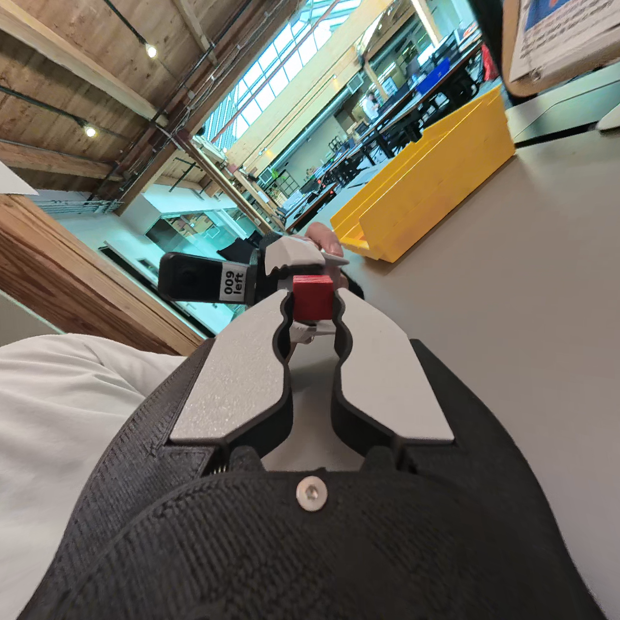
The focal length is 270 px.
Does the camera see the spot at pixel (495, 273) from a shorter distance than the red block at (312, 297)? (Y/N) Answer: N
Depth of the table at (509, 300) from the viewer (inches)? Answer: 9.4 inches
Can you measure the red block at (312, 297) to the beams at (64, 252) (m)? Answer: 0.954 meters
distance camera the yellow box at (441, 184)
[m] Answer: 0.420 meters
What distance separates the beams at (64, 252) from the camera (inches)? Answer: 30.0 inches
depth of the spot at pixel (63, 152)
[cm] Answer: 360.5 centimeters
